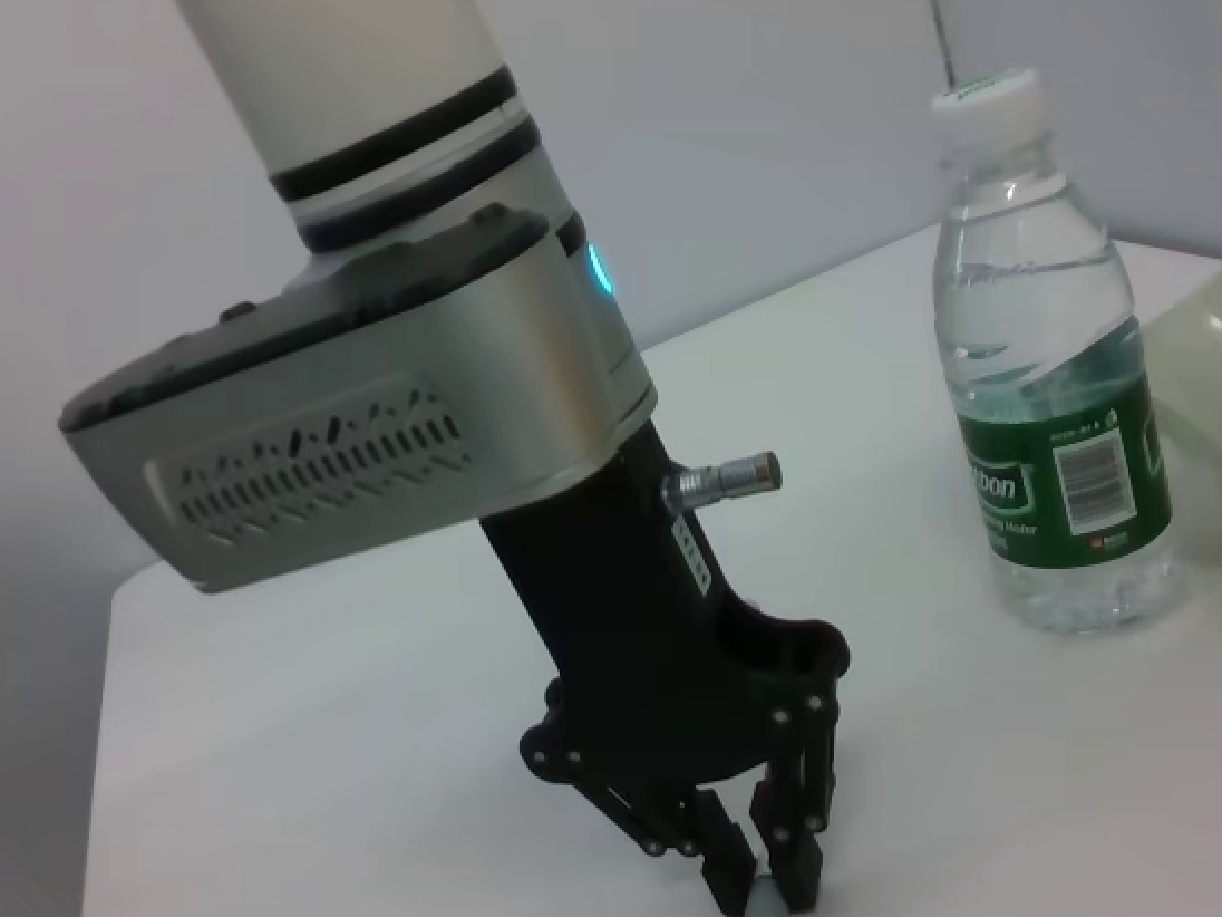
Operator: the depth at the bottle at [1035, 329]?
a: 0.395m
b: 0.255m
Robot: a
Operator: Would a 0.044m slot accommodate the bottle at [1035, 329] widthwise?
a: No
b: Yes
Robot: a
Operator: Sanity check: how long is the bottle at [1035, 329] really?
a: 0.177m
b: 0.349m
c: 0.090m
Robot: a
